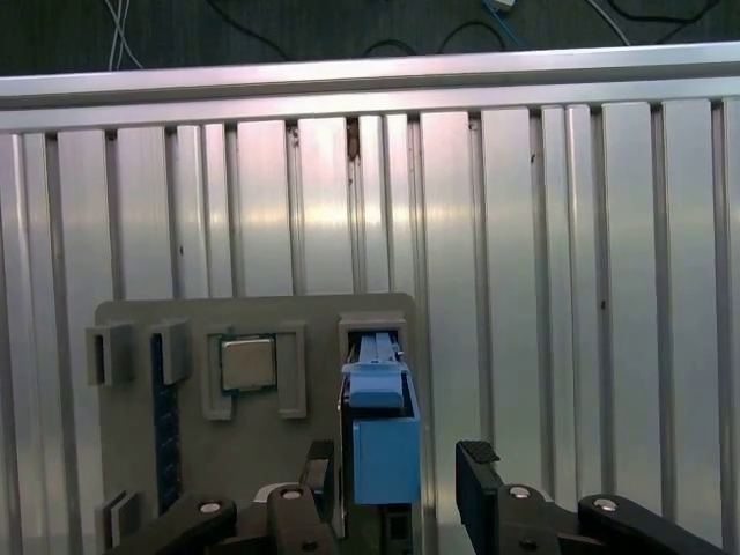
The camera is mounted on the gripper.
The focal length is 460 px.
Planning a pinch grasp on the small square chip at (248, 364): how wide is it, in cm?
The small square chip at (248, 364): about 3.2 cm.
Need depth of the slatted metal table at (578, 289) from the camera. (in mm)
I'd estimate 303 mm.
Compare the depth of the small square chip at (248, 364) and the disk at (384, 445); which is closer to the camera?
Should be the disk.
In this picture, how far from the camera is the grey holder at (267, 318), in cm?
The depth is 29.3 cm.
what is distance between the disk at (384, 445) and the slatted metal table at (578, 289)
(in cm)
I'd say 21.5 cm.
